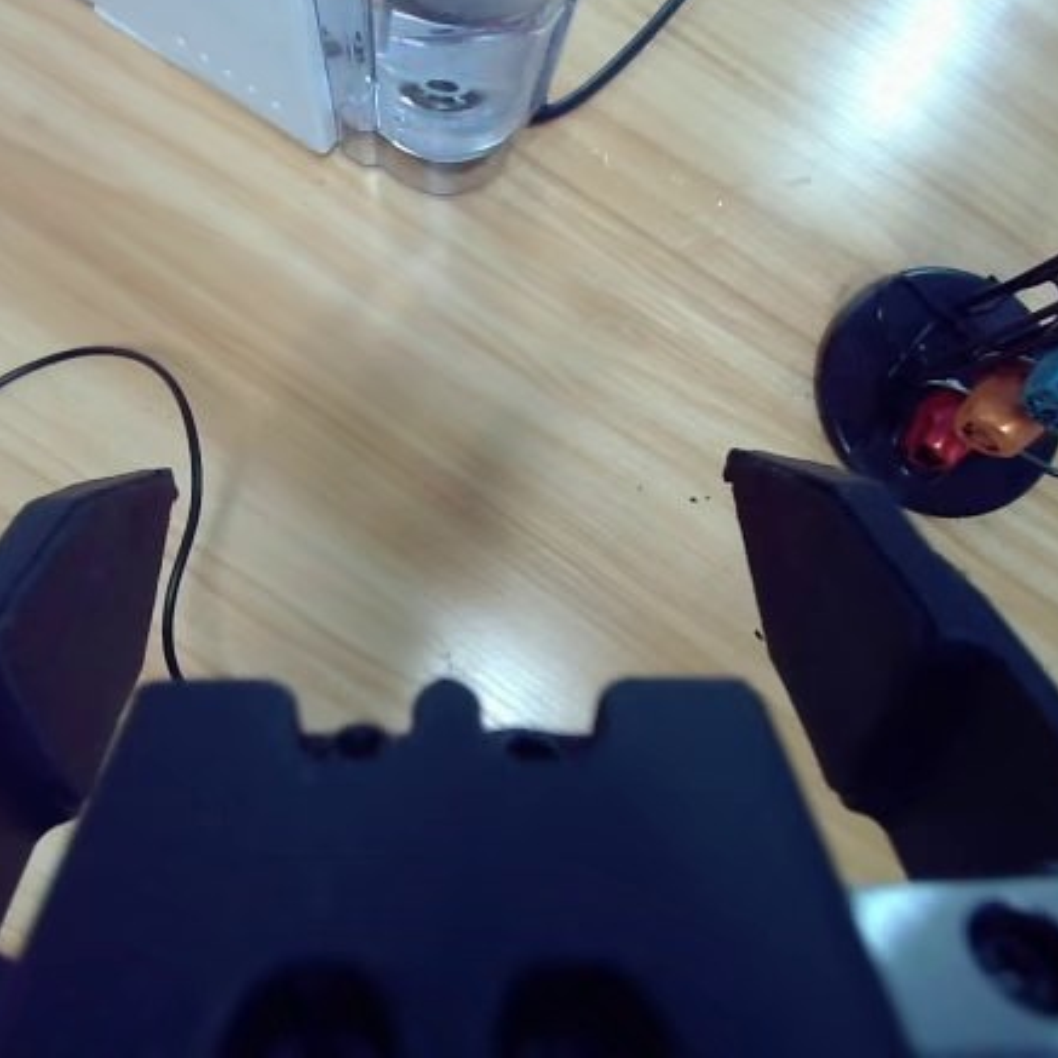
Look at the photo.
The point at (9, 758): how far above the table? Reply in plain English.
Its height is 215 mm.
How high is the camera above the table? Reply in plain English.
The camera is at 300 mm.
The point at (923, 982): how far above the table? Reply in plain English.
It's 255 mm up.
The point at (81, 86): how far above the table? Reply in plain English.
It's 0 mm up.
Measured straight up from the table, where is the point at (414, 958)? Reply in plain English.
It's 254 mm up.
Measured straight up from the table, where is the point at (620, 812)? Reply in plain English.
It's 248 mm up.
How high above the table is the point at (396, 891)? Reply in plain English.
Its height is 251 mm.
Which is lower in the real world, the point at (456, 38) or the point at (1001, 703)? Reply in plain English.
The point at (456, 38) is lower.
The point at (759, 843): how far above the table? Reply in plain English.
It's 250 mm up.
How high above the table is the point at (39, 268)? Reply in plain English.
Its height is 0 mm.
